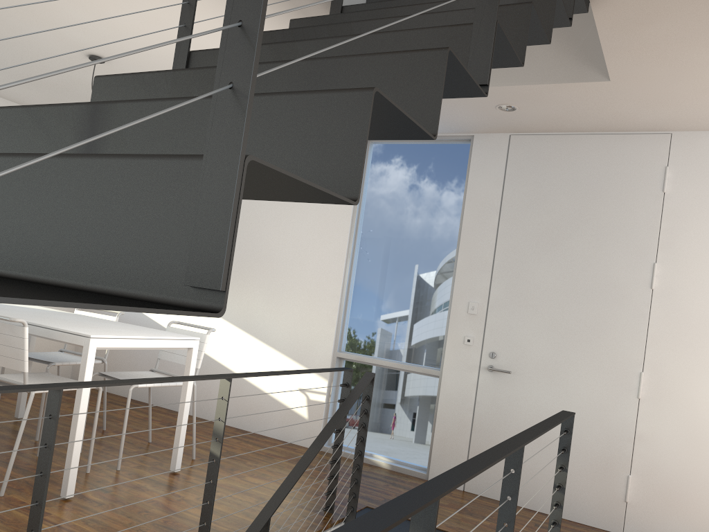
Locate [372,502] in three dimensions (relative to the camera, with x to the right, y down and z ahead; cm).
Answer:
(10, 117, 324)

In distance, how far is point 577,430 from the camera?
11.3ft

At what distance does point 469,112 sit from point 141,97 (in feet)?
8.01

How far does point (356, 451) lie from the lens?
296cm

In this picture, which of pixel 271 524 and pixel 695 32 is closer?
pixel 695 32

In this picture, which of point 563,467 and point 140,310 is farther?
point 563,467

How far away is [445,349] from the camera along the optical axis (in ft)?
12.7

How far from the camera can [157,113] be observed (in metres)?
0.55

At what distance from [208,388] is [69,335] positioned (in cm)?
200

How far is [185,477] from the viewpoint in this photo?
323 centimetres

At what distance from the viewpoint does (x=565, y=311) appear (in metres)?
3.52

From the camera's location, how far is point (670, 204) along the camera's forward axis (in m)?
3.33

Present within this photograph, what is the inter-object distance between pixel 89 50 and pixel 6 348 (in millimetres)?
1688

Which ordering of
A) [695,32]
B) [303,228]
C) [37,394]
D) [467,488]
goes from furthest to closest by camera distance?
[37,394], [303,228], [467,488], [695,32]

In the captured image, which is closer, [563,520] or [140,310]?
[140,310]

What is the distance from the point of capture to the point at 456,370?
12.4ft

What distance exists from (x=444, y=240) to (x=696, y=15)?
204 cm

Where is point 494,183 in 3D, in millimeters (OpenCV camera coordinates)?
(863, -611, 3796)

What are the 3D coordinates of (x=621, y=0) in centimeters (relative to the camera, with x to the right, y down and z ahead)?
(93, -98, 213)

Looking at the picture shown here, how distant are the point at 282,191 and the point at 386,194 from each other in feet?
11.3

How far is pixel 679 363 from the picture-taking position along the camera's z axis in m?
3.23

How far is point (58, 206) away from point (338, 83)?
0.60 m

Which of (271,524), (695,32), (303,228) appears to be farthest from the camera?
(303,228)
